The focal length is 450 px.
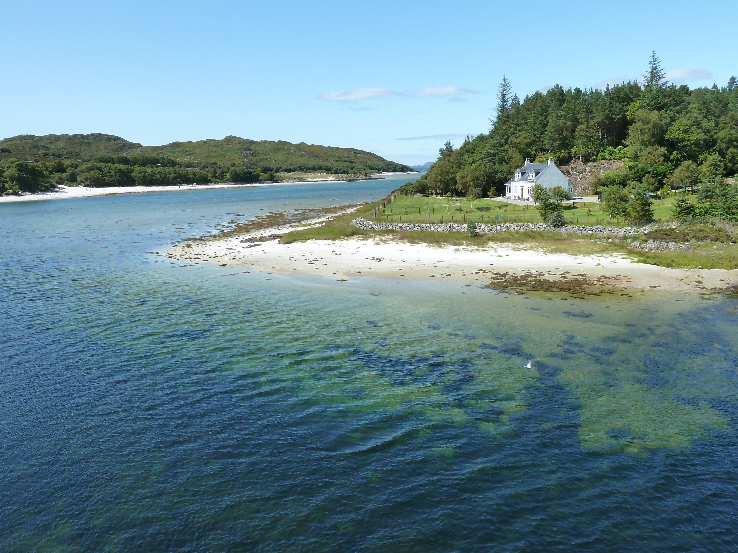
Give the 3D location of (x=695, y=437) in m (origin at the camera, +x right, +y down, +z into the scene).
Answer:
(12.05, 5.94, 16.71)

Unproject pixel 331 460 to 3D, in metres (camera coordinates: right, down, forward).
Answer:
(-1.28, 6.37, 15.70)

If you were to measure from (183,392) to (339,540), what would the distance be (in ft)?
36.1

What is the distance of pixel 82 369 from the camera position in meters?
22.5

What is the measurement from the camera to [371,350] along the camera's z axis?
24.8m

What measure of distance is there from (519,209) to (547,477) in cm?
5890

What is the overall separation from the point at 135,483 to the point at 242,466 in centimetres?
330

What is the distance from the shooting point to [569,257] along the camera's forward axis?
1767 inches

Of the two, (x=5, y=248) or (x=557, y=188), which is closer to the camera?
(x=5, y=248)

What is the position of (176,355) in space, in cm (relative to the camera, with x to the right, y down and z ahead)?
(-1023, 422, 2417)

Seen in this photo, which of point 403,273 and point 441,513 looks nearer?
point 441,513

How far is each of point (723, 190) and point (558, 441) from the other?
5114 centimetres

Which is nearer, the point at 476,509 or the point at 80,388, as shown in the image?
the point at 476,509

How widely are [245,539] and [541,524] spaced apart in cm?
825

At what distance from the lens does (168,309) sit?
3207cm

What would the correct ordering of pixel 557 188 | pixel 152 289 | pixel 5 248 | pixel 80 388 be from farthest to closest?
pixel 557 188, pixel 5 248, pixel 152 289, pixel 80 388

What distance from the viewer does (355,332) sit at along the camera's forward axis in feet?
90.6

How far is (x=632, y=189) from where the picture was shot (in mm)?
73934

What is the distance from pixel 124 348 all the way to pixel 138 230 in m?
58.3

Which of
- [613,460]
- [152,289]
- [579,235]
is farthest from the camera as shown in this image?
[579,235]

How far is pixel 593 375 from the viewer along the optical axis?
70.2 feet

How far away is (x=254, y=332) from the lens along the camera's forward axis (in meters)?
27.5

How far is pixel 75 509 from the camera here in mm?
13501
